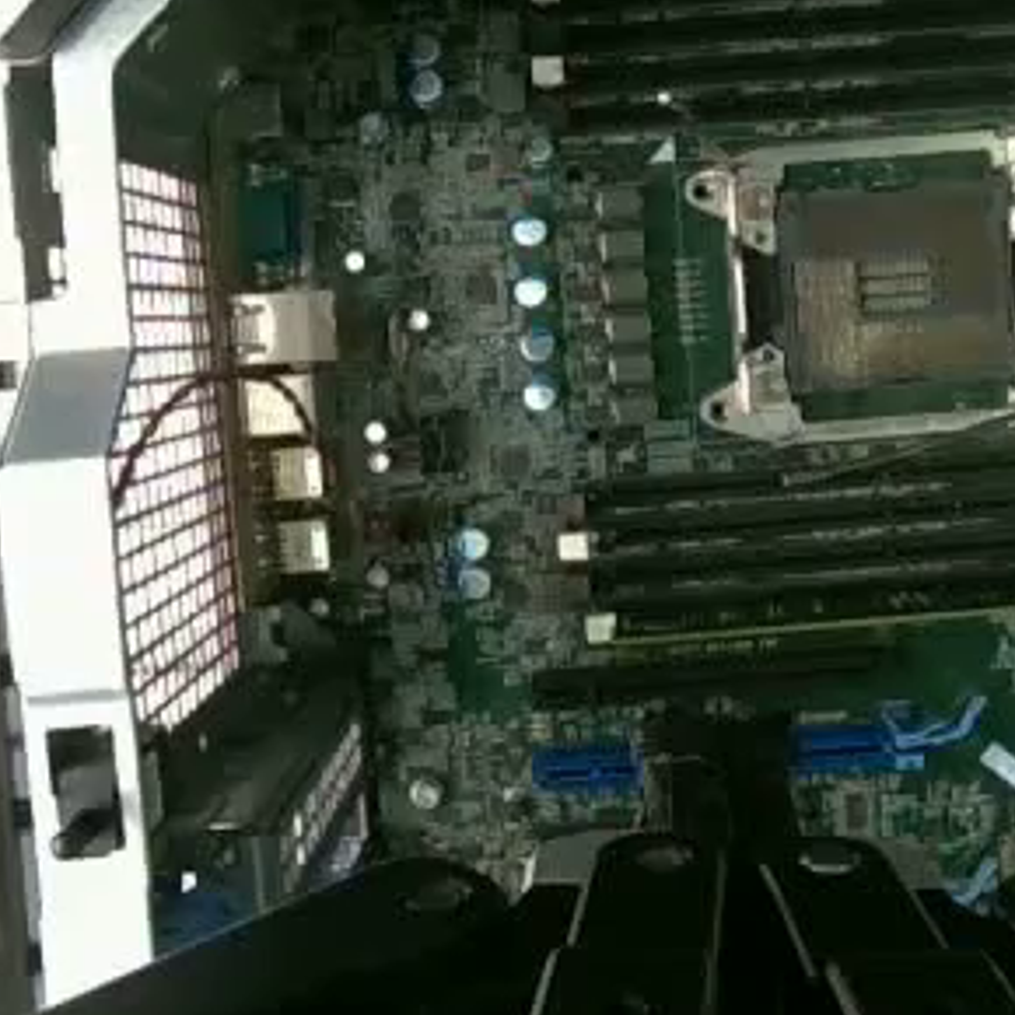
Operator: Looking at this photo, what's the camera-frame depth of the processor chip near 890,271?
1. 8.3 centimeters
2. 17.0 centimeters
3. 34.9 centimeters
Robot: 3. 34.9 centimeters
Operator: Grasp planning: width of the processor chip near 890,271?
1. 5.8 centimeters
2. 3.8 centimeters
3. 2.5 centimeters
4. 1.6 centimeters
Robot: 1. 5.8 centimeters
